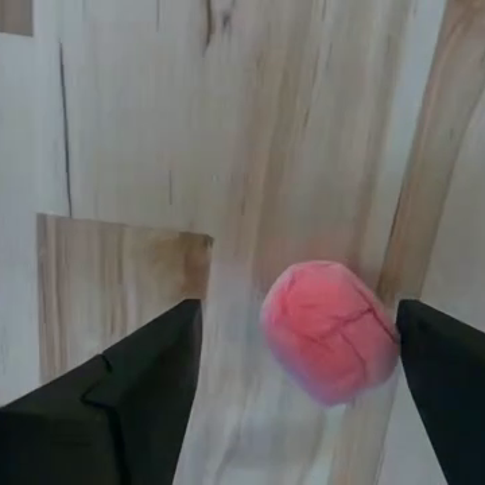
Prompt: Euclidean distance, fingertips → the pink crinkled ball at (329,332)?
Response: About 15 mm.

